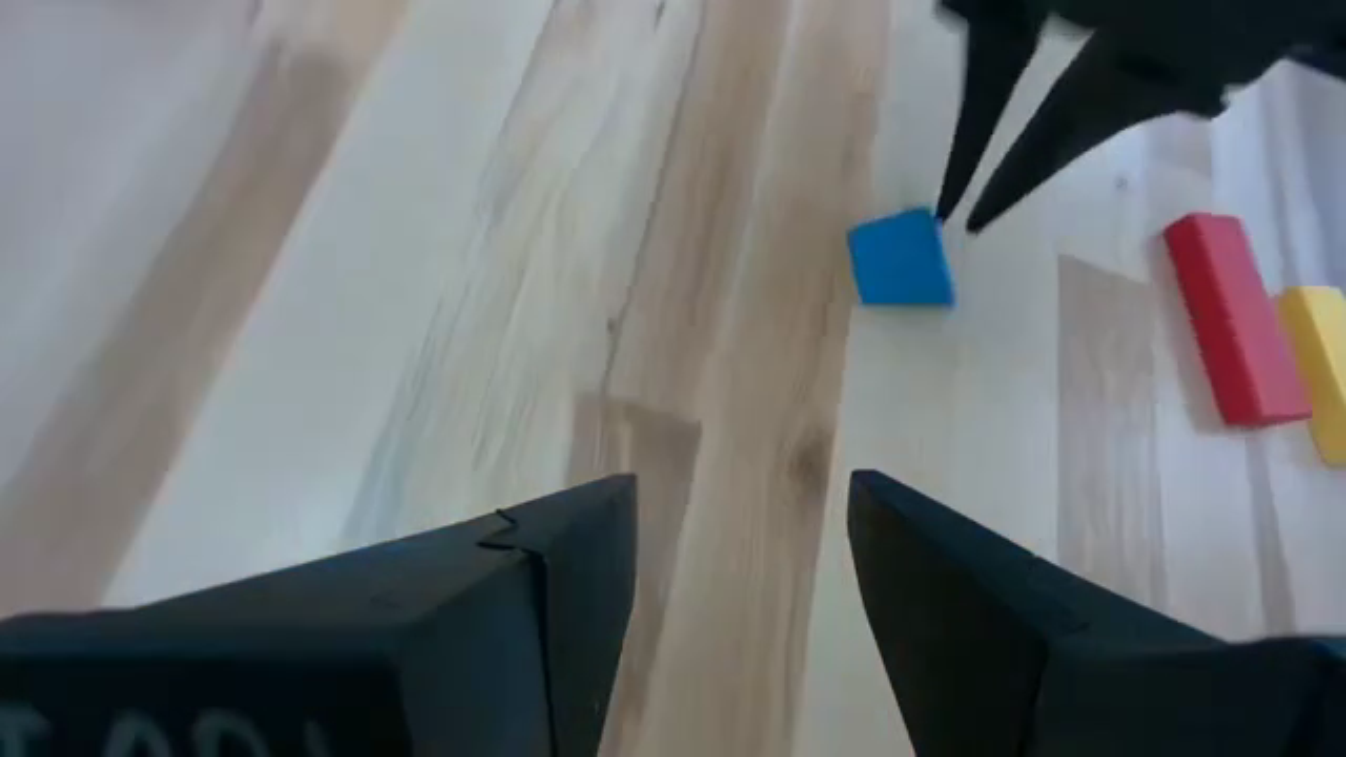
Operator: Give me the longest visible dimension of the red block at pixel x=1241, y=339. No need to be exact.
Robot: 92 millimetres
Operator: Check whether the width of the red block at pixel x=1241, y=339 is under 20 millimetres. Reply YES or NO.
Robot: NO
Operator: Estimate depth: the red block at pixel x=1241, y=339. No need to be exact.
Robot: 270 millimetres
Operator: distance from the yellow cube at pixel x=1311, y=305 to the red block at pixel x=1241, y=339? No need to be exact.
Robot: 51 millimetres
